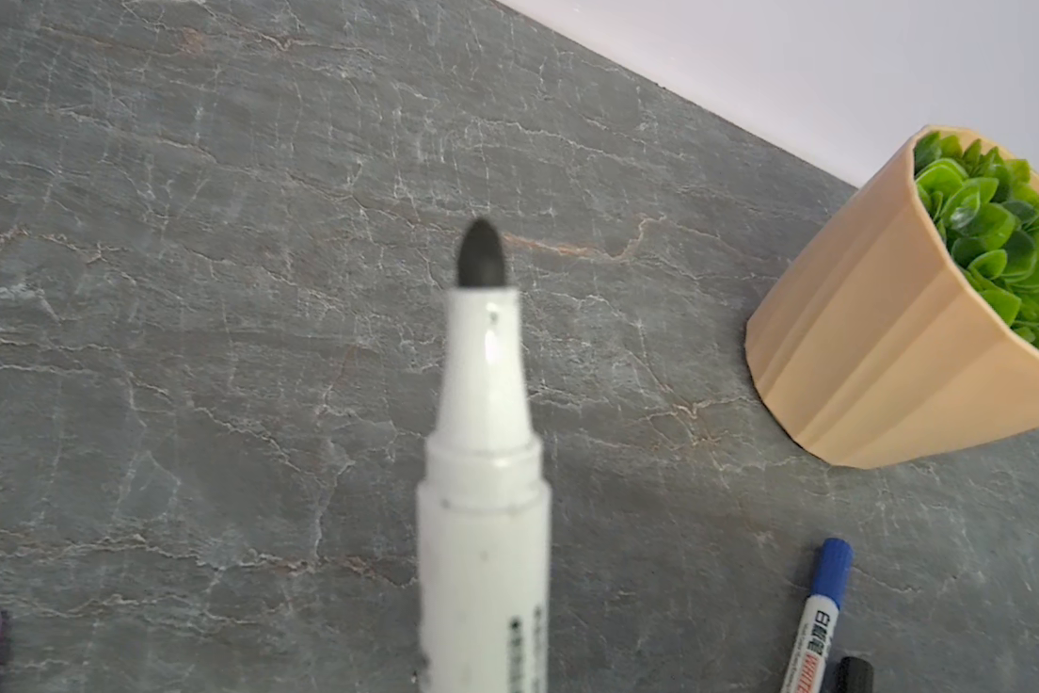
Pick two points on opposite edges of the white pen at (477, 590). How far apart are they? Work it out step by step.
Real size ≈ 1.3 cm
Edge pixels: (421, 590), (547, 590)
Apparent size = 547 − 421 = 126 px
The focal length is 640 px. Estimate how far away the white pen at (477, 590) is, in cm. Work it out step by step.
Depth = focal length × real size ÷ apparent size = 640 × 1.3 ÷ 126 = 6.6 cm
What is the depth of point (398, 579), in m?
0.248
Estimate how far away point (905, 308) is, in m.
0.266
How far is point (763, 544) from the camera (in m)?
0.316
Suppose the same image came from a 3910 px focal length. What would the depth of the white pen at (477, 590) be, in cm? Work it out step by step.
Depth = focal length × real size ÷ apparent size = 3910 × 1.3 ÷ 126 = 40.3 cm
